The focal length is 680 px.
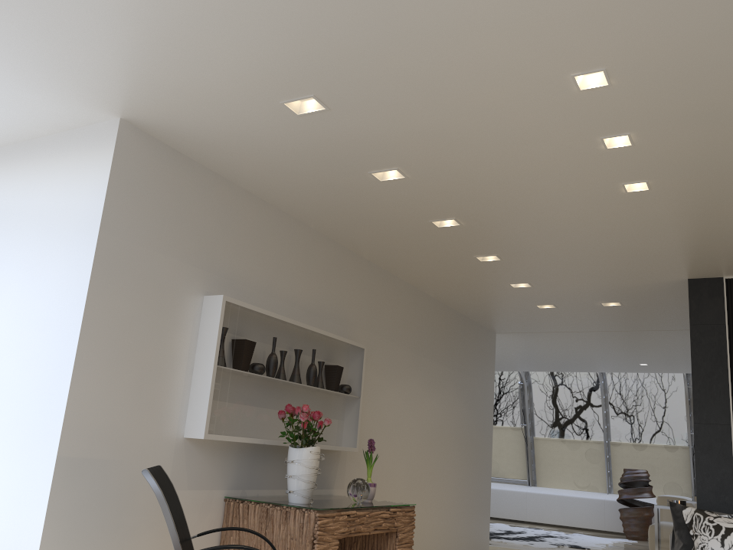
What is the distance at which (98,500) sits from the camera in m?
3.72

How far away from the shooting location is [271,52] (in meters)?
3.22

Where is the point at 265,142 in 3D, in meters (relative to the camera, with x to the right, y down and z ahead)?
(-0.62, -0.81, 4.17)

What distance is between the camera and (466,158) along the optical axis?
4.17 meters

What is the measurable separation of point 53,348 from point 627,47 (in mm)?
3281

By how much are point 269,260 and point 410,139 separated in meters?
1.70

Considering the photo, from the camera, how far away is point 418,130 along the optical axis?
12.7ft

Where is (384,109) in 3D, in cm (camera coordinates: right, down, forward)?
(10, -89, 366)

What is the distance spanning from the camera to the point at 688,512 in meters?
5.26

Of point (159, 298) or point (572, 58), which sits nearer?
point (572, 58)

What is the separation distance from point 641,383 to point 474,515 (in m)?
6.26

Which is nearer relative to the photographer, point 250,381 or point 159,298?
point 159,298

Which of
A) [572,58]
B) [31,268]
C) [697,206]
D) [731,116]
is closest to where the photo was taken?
[572,58]

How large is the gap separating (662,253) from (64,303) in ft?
14.8

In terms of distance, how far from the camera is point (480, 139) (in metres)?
3.91

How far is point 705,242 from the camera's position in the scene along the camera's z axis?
527 cm

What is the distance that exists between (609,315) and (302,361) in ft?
14.2

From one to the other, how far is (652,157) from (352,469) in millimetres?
3663

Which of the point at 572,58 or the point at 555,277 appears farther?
the point at 555,277

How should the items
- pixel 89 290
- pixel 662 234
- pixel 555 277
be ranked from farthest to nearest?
1. pixel 555 277
2. pixel 662 234
3. pixel 89 290

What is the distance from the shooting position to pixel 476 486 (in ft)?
28.2

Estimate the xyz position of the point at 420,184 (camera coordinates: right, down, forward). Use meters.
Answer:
(0.37, -0.61, 4.62)

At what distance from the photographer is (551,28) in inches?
113
